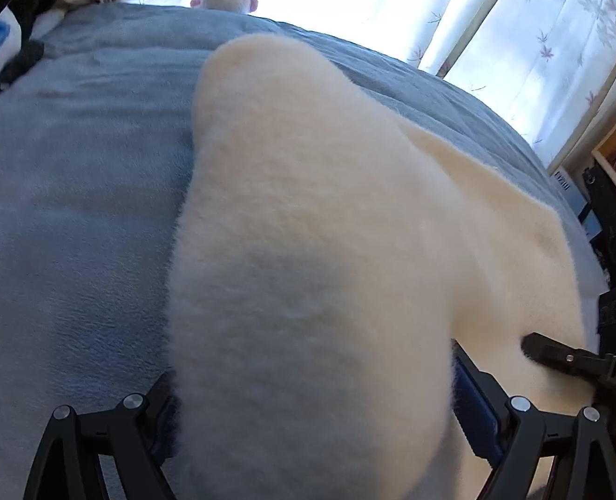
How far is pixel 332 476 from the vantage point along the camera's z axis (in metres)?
0.053

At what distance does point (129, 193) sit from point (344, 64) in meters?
0.447

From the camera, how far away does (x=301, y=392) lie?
0.061 m

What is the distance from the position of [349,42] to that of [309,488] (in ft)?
2.720

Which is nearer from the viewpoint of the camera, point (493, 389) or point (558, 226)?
point (493, 389)

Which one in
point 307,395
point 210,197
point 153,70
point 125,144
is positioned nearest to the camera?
point 307,395

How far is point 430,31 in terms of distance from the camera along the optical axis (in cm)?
61.2

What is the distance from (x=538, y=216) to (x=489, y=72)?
34.08 inches

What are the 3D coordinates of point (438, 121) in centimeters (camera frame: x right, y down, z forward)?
(22.6, -23.0, 43.2)

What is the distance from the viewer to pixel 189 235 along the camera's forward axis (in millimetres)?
83

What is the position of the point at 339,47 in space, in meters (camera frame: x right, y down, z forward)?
(0.063, -0.459, 0.527)

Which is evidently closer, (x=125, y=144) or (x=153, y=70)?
(x=125, y=144)

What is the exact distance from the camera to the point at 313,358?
0.064 metres

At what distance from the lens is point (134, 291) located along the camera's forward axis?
0.441 feet

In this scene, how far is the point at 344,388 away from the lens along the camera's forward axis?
0.202 ft

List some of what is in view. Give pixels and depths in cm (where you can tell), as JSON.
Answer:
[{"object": "grey-blue blanket", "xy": [67, 210]}, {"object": "fluffy cream-white garment", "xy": [304, 237], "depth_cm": 7.4}]

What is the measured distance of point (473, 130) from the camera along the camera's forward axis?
1.696 ft

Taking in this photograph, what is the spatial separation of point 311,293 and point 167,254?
4.61 inches
